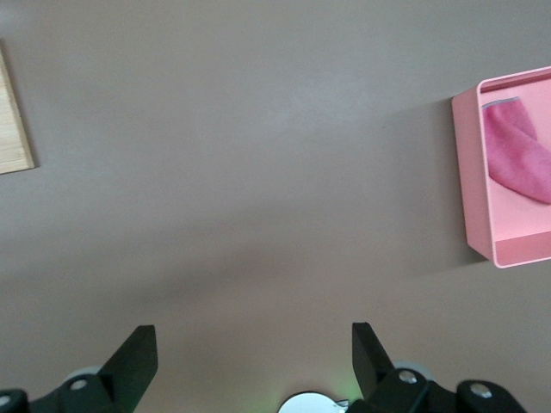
<question>What's the z-distance of the cloth at (519, 155) from the camera? [mm] Digits only.</question>
<answer>613</answer>
<question>Along the camera's depth axis, how much farther is the spot at pixel (343, 394) than the bin at (475, 185)? [mm] Digits only.</question>
<answer>135</answer>
<question>Camera distance of the spot at pixel (202, 77)? [mm] Digits only.</question>
<answer>623</answer>
<question>What distance is the spot at pixel (457, 226) from the camera at? [mm] Digits only.</question>
<answer>668</answer>
<question>distance from camera to the spot at pixel (189, 124)? [mm] Digits only.</question>
<answer>638</answer>
<question>What's the camera depth reading for the spot at pixel (300, 136)? [mm] Digits only.</question>
<answer>641</answer>
<question>Estimate the camera's range to the spot at pixel (73, 292). [mm] Digits only.</question>
<answer>693</answer>
<question>What depth does the camera see the spot at pixel (289, 267) at? [mm] Digits only.</question>
<answer>683</answer>
